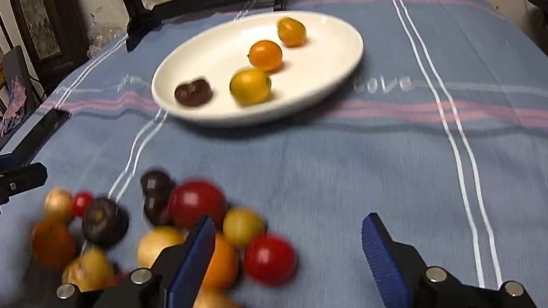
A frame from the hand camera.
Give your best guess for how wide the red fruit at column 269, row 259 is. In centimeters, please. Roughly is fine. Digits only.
3
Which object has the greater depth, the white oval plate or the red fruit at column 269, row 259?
white oval plate
